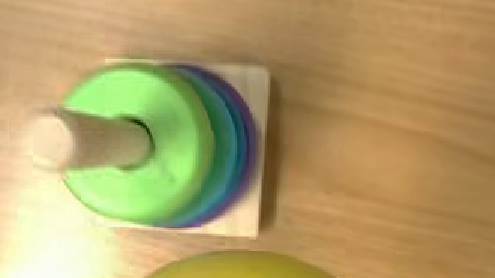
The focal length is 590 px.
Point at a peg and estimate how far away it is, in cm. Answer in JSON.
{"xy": [107, 142], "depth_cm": 14.5}
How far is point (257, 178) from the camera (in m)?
0.288
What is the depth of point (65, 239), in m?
0.318
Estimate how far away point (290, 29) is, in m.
0.298
